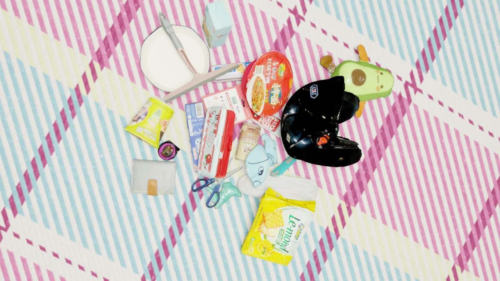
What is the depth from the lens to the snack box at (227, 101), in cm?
109.1
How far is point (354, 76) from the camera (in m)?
1.069
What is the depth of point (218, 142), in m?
0.961
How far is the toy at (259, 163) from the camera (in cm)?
106.6
